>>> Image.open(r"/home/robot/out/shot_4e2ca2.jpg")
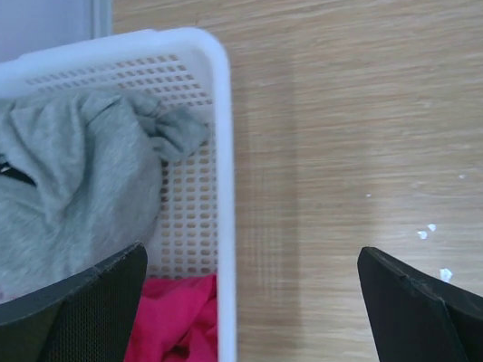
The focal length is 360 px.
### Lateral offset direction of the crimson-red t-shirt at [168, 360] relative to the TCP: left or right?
left

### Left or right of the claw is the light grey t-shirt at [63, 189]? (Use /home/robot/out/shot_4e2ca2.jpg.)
left

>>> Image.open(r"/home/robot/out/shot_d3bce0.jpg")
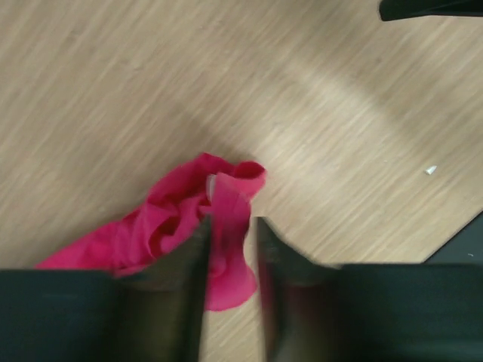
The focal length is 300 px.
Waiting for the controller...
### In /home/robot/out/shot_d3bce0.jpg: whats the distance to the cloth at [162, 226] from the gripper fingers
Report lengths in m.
0.231

